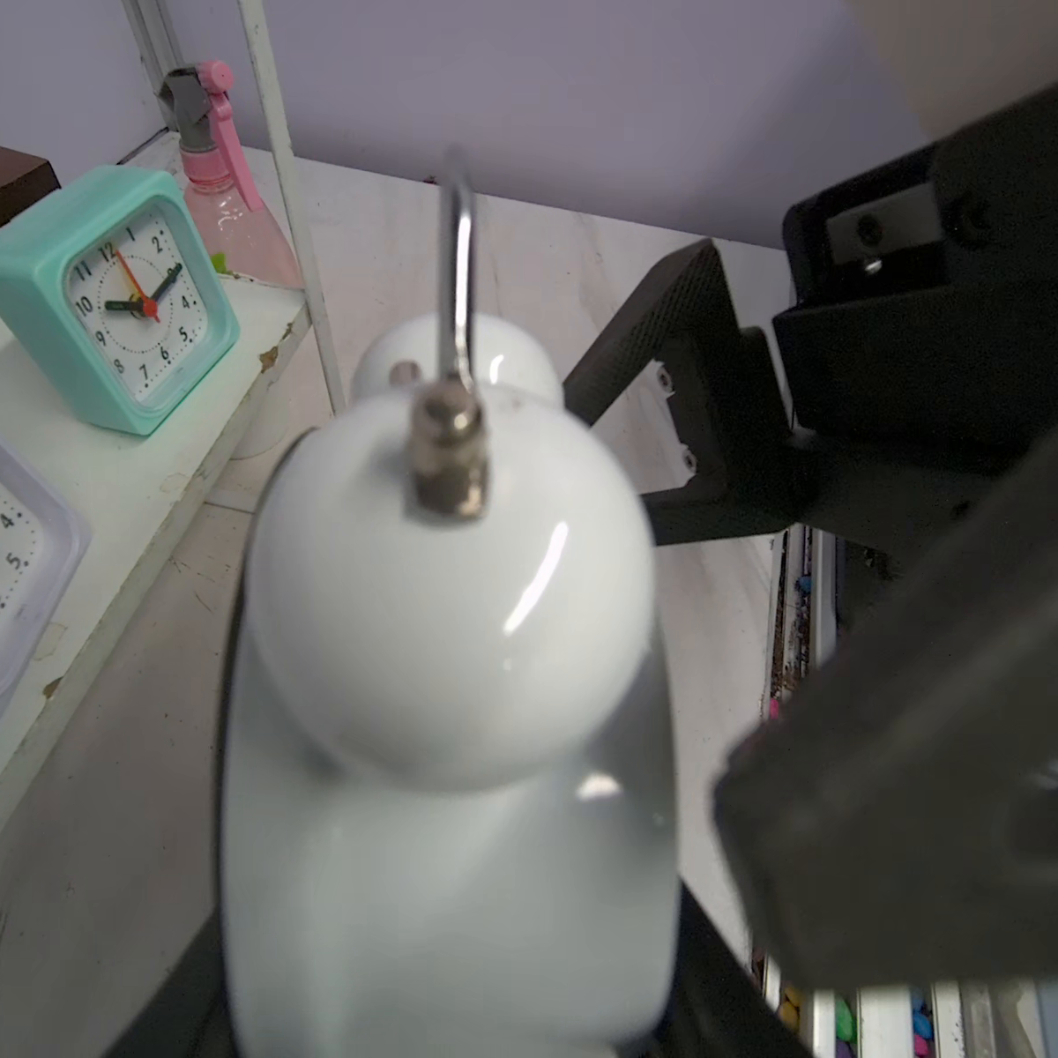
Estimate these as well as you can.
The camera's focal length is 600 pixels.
Need depth of the mint-green clock seen at [98, 280] from the camera. Round it. Tell me briefly.
Somewhere near 18 cm.
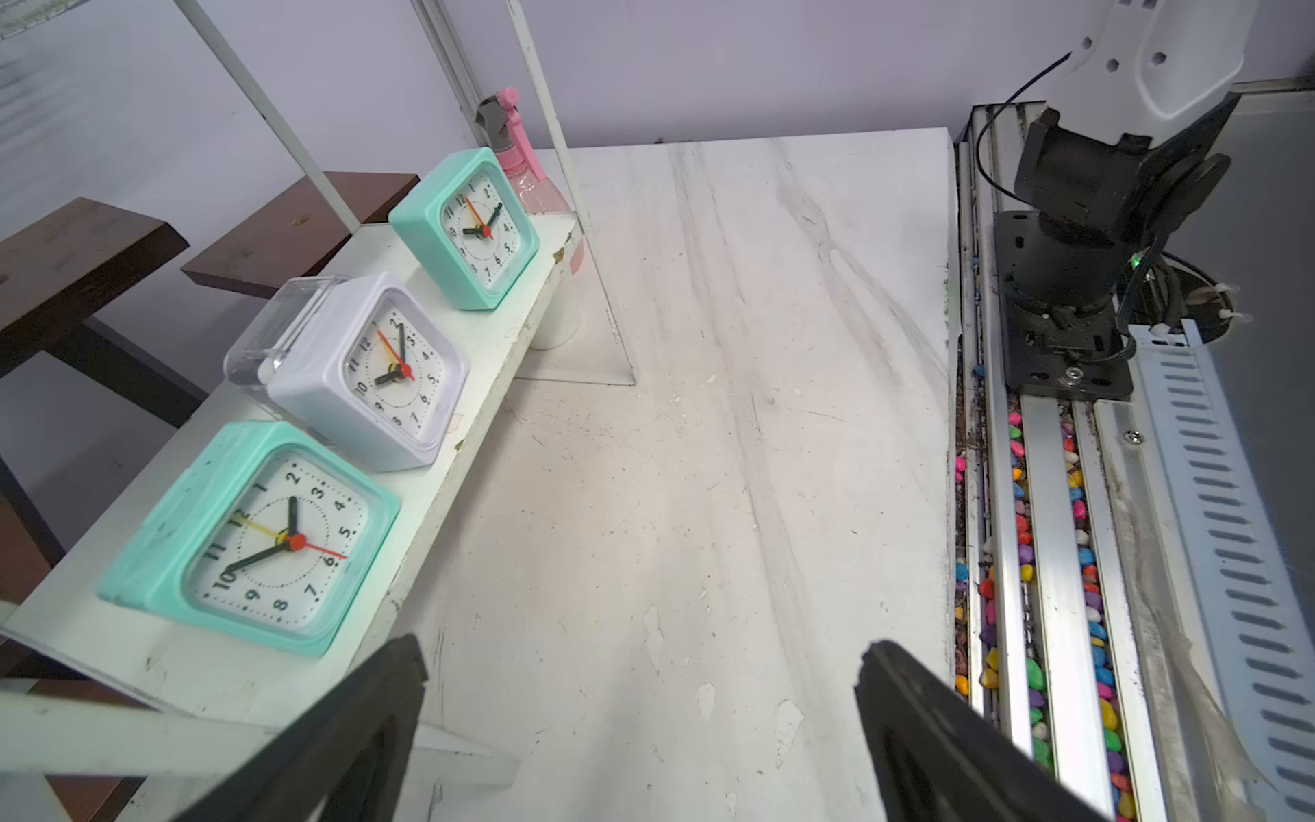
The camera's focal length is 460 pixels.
Need depth of the mint-green square clock seen at [459, 220] from the camera. Round it. Tell me briefly.
Somewhere near 24 cm.
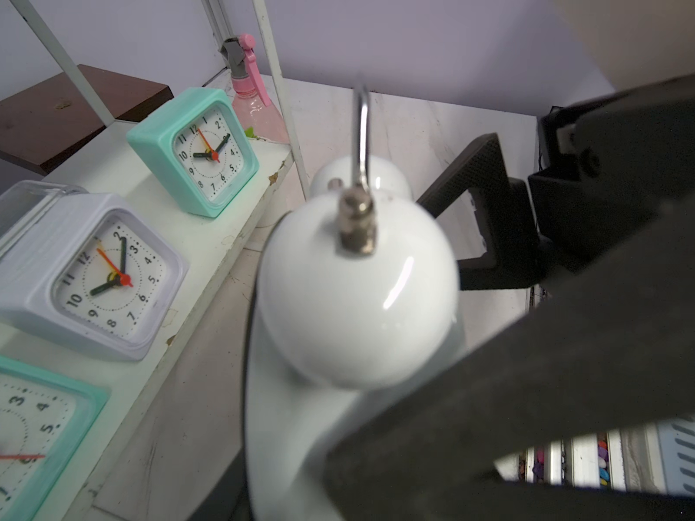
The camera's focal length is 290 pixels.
Need depth of the mint-green square clock seen at [190, 142] from the camera. Round it. Tell me briefly.
Somewhere near 18 cm.
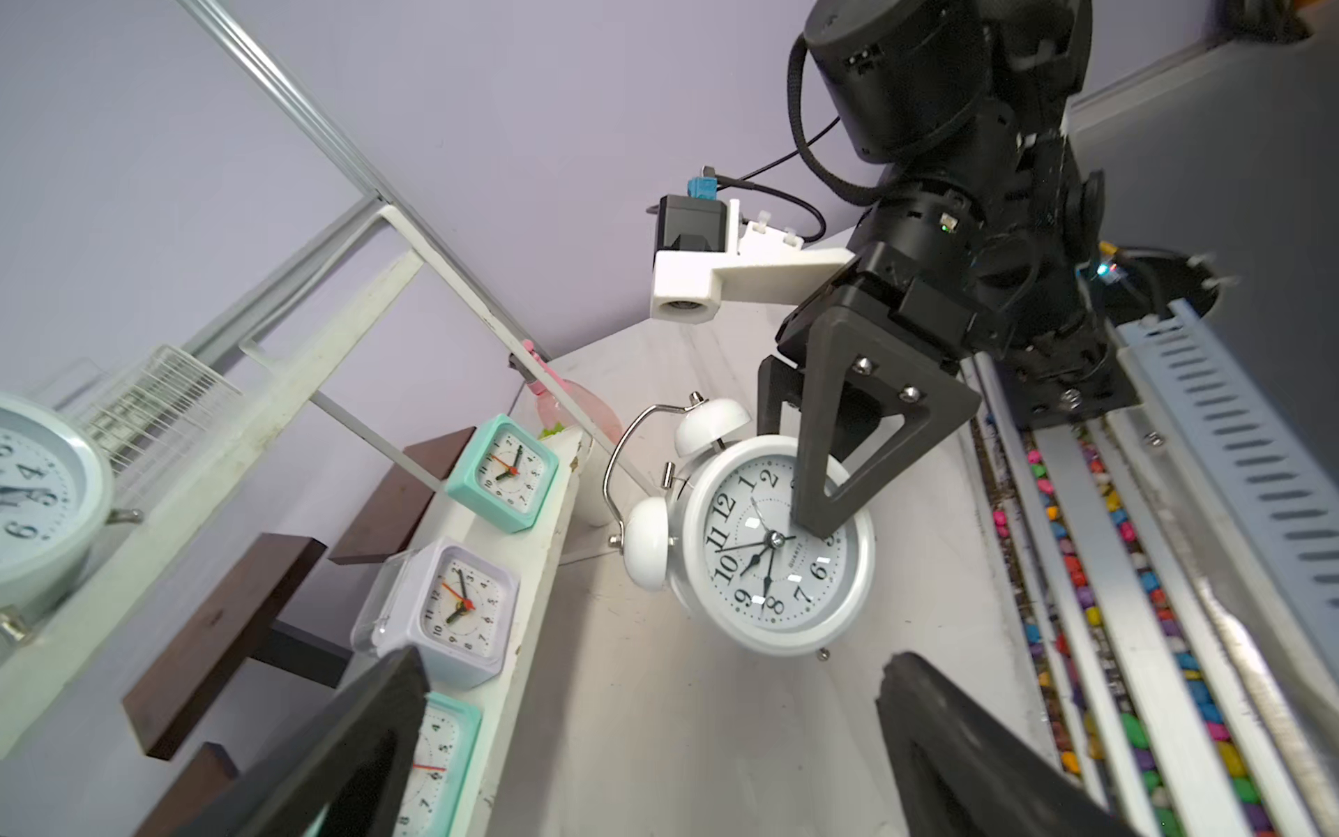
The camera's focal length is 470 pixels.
Need depth of the mint-green clock seen at [499, 480] from the camera. Round it. Tell me briefly.
Somewhere near 33 cm.
